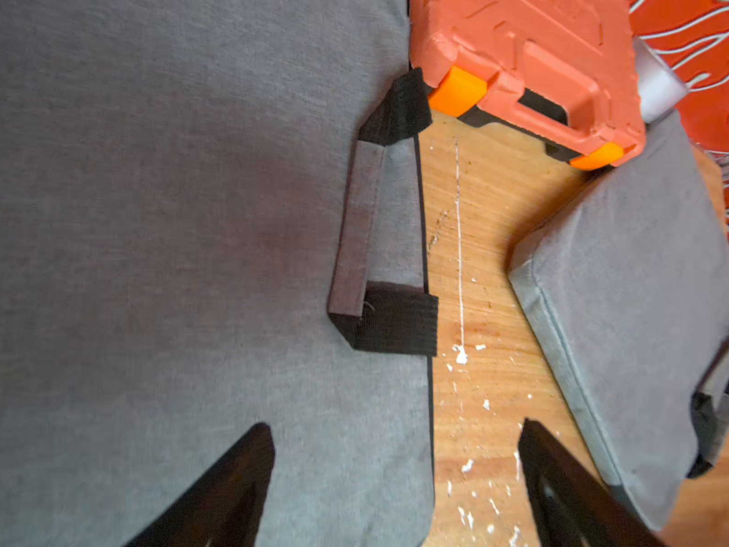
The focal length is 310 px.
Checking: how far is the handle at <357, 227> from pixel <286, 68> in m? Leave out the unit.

0.095

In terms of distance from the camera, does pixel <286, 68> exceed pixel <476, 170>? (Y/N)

N

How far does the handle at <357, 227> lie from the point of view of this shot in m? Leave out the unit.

0.181

